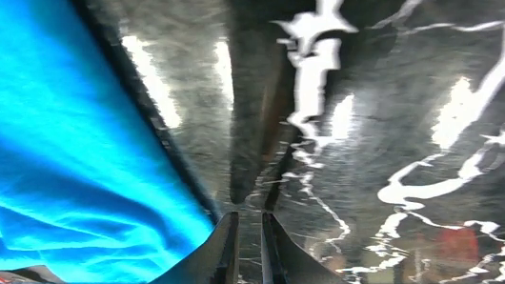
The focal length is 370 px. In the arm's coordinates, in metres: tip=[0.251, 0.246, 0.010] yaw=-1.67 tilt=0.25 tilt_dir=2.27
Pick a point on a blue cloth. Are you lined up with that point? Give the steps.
Blue cloth: pixel (62, 182)
Spot straight below the gripper: (251, 209)
Offset right in the picture ≈ -0.064 m
Offset up in the picture ≈ 0.026 m
Picture right, in the arm's axes = (cos(yaw), sin(yaw)) = (cos(-1.67), sin(-1.67)) = (-0.099, -0.995)
Picture up, in the arm's axes = (-sin(yaw), cos(yaw)) = (0.995, -0.099)
Move = offset right · picture right + offset up · picture up = -0.064 · (-0.099, -0.995) + 0.026 · (0.995, -0.099) = (0.032, 0.061) m
New position = tip + move = (0.251, 0.246) + (0.032, 0.061) = (0.283, 0.307) m
Distance to move = √(0.032² + 0.061²) = 0.069 m
Lined up (within 0.02 m)? 0.069 ≥ 0.02, so no
